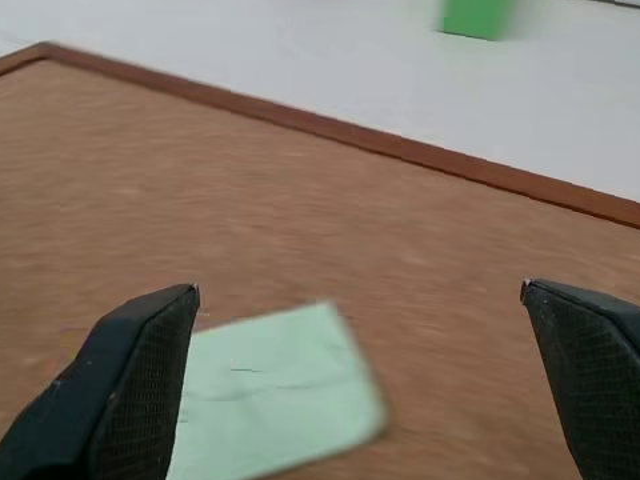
(1) Find the distance between point (455, 378) and the camera. Give it in centimeters.
Solution: 15.7
(2) Point (255, 140) and point (355, 394): distance? Give it in centimeters.
Solution: 14.8
(3) Does the camera see point (158, 222) from a shorter distance than point (355, 394)? Yes or no?
Solution: No
